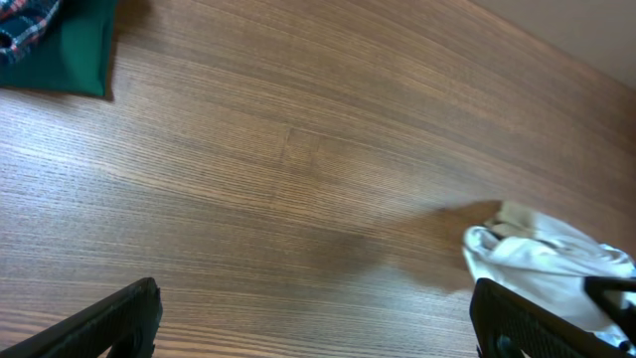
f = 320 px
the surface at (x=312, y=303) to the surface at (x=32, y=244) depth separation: 3.2 inches
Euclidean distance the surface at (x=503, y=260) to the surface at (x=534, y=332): 15.3 inches
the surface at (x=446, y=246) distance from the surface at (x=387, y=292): 4.2 inches
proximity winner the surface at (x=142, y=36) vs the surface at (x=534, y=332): the surface at (x=534, y=332)
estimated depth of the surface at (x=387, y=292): 15.1 inches
